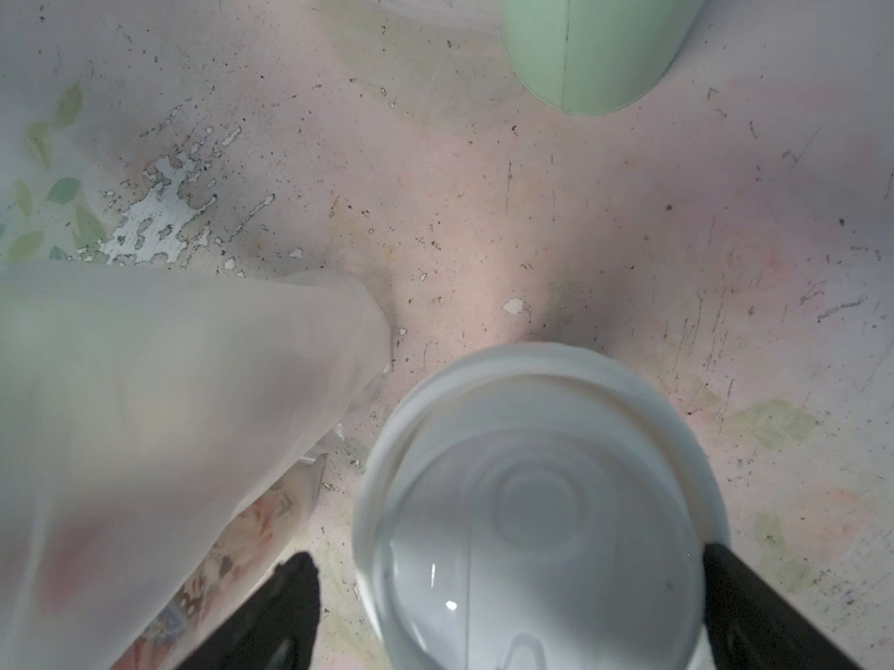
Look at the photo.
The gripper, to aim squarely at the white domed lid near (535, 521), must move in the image up.
